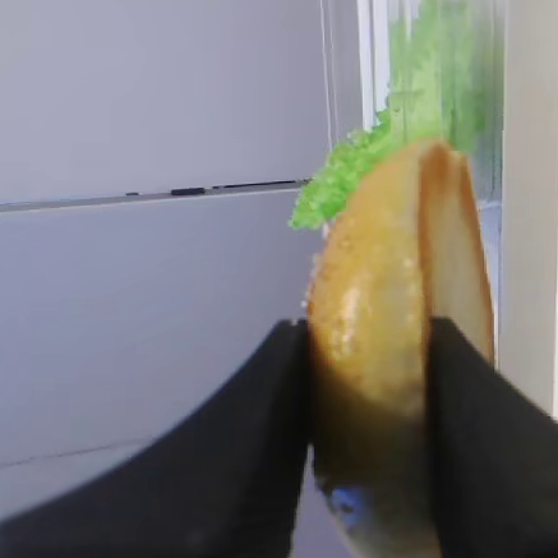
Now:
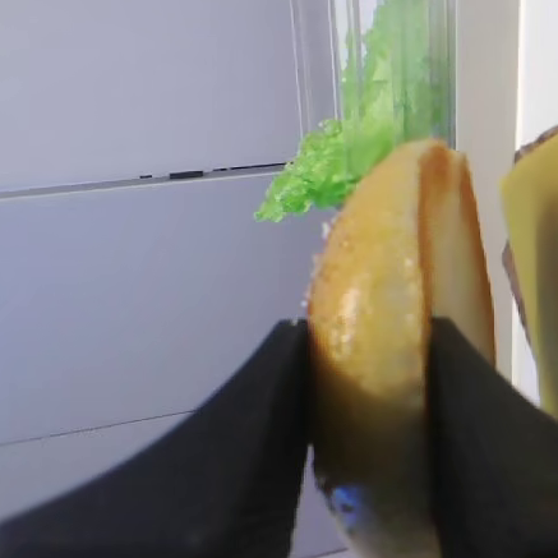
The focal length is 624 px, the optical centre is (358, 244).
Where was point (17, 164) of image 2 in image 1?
[22, 181]
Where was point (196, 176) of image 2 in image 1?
[202, 193]
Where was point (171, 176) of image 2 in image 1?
[174, 193]
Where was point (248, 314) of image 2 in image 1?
[252, 331]
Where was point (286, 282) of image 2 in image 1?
[291, 299]
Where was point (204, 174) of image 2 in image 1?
[207, 191]
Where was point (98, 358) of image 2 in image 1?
[101, 377]
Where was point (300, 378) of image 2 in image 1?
on the gripper
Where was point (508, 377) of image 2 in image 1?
[553, 383]
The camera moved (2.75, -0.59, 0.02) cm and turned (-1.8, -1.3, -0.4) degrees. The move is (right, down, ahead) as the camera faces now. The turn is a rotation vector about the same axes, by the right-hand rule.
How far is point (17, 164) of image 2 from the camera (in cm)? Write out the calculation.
Match in image 1: (22, 181)
Lens distortion: small
Without the rotation = (22, 181) rotated by (1.8, 1.3, 0.4) degrees = (39, 160)
Shift in x = 39 - 17 = 22 px
Pixels from centre = 39 - 358 = -319 px
Depth = (focal length * move right - pixels from centre * move ahead) / shift = (624 * 2.75 - (-319) * 0.02) / 22 = (1716 - (-6.38)) / 22 = 1722.38 / 22 = 78.3 cm
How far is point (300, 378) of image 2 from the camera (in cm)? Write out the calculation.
Match in image 1: it moves with the camera, so can't triangulate
Depth by eye ~ 10.4 cm
